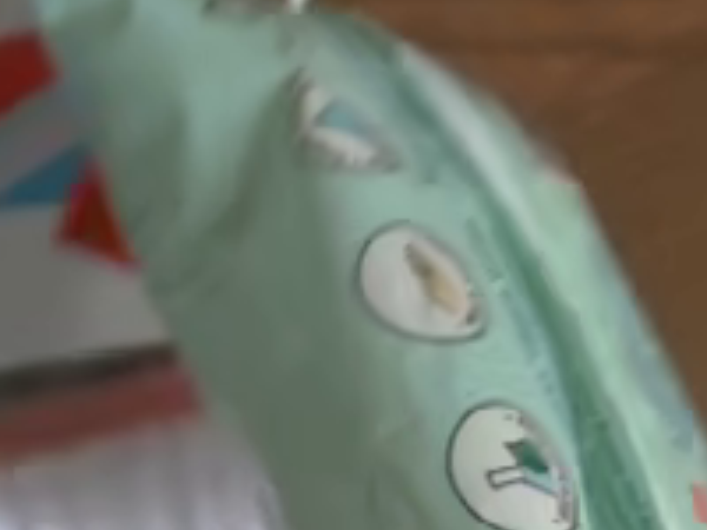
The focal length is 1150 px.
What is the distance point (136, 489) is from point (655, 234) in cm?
18.5

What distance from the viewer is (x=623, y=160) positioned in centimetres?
32.3

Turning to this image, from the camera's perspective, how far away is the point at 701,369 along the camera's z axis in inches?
12.52

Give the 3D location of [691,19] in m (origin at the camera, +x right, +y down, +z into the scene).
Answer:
(0.111, -0.081, 0.373)

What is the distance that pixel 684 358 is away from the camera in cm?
31.2

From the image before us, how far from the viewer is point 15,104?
0.203m

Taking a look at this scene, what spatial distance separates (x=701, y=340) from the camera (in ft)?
1.058

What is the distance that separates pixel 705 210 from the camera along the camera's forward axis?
0.346m

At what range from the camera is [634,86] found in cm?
33.7

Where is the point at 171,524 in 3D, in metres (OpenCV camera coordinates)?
(-0.028, 0.041, 0.187)

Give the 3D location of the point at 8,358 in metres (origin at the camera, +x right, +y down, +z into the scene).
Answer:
(-0.051, 0.015, 0.187)

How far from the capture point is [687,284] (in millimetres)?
325

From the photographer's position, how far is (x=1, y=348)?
18.7 centimetres

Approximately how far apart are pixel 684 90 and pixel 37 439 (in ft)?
0.798
